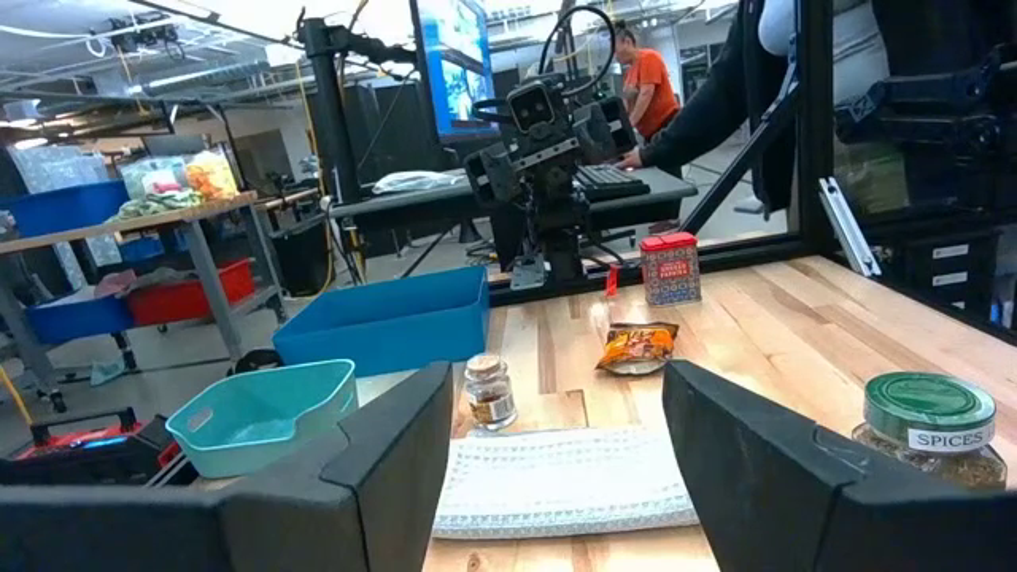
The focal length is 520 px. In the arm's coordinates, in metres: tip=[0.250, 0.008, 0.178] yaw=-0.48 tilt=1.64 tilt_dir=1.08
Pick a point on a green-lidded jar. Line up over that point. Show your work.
Green-lidded jar: at (930, 413)
Where the gripper would land: below the image
Error right in the image ≈ 0.150 m
Error up in the image ≈ 0.091 m
Image right, in the arm's axes = (cos(yaw), sin(yaw)) = (cos(-0.48), sin(-0.48)) = (0.887, -0.462)
Image up, in the arm's axes = (-sin(yaw), cos(yaw)) = (0.462, 0.887)
Move = error right * image right + error up * image up = 0.150 * (0.887, -0.462) + 0.091 * (0.462, 0.887) = (0.175, 0.011) m
New position = tip + move = (0.250, 0.008) + (0.175, 0.011) = (0.425, 0.019) m
Length of the move = sqrt(0.175^2 + 0.011^2) = 0.175 m
Lined up to begin with (within 0.02 m)? 0.175 >= 0.02, so no
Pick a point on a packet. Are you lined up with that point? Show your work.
Packet: at (641, 342)
Where the gripper would land: below the image
Error right in the image ≈ 0.093 m
Error up in the image ≈ 0.401 m
Image right, in the arm's axes = (cos(yaw), sin(yaw)) = (cos(-0.48), sin(-0.48)) = (0.887, -0.462)
Image up, in the arm's axes = (-sin(yaw), cos(yaw)) = (0.462, 0.887)
Move = error right * image right + error up * image up = 0.093 * (0.887, -0.462) + 0.401 * (0.462, 0.887) = (0.268, 0.313) m
New position = tip + move = (0.250, 0.008) + (0.268, 0.313) = (0.518, 0.321) m
Length of the move = sqrt(0.268^2 + 0.313^2) = 0.412 m
Lined up (within 0.02 m)? 0.412 >= 0.02, so no
